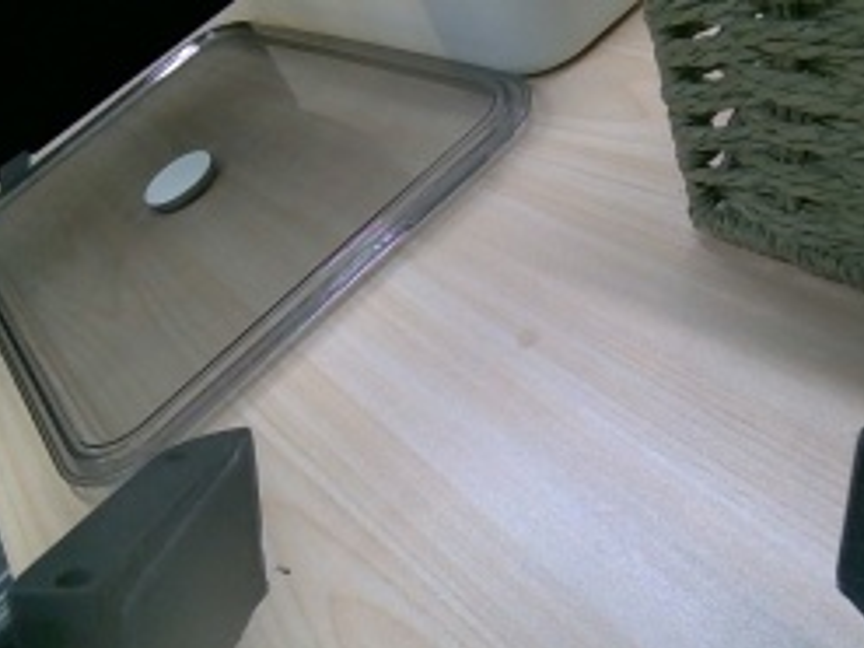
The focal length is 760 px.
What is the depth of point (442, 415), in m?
0.196
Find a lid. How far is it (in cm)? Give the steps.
Location: (194, 222)
Opposite edges: (15, 376), (405, 56)
Size in pixels = sqrt((405 - 15)**2 + (376 - 56)**2) = 504 px
Real size ~ 20.4 cm
Distance from the camera = focal length * real size / size in pixels = 760 * 20.4 / 504 = 30.8 cm
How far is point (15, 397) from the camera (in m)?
0.286
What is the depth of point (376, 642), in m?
0.164
